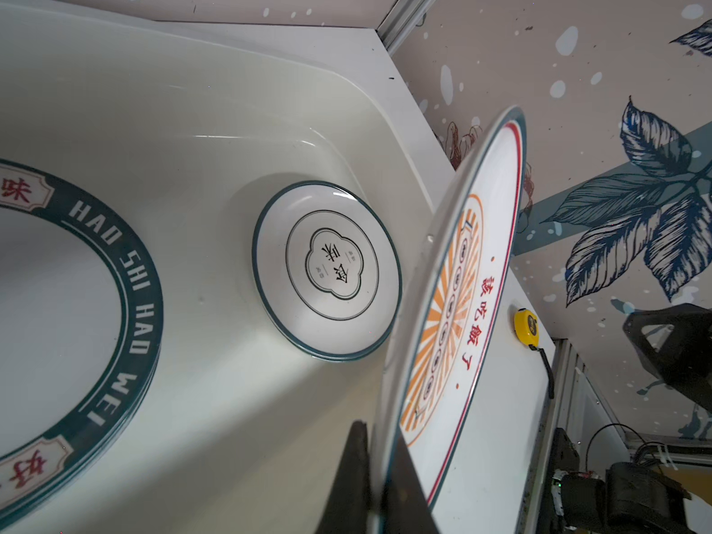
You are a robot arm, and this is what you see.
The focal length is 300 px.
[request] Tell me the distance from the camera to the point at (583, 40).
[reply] 43.0 cm
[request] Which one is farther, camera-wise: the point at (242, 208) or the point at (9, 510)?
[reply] the point at (242, 208)
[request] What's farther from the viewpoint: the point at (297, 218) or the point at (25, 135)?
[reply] the point at (297, 218)
